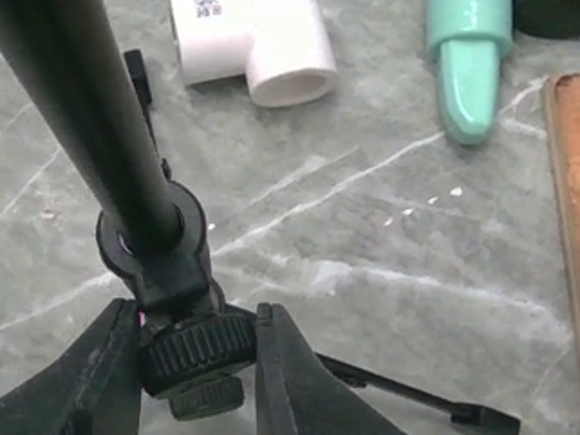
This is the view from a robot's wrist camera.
Question: How far are the spot at (x=163, y=194) and the spot at (x=456, y=24) from each other in m? Tell me briefly.
Answer: I get 0.211 m.

Question: What's the distance to the spot at (x=223, y=46) from the camera position in m? Tell me briefly.
Answer: Around 0.285 m.

Question: How far is the spot at (x=221, y=85) from me, looking through this camera in m? Tell me briefly.
Answer: 0.314 m.

Question: Find which of the spot at (x=163, y=194) and the spot at (x=360, y=24) lies farther from the camera. Tell me briefly.
Answer: I'd go with the spot at (x=360, y=24).

Question: Distance of the spot at (x=436, y=53) from the lens in m? Tell me briefly.
Answer: 0.308 m or so.

Question: How far does the camera sit from the spot at (x=456, y=24) in m? Tell me briefly.
Answer: It's roughly 0.299 m from the lens.

Question: What's the depth of the spot at (x=244, y=172) in this frame in m? Tell me briefly.
Answer: That's 0.304 m.

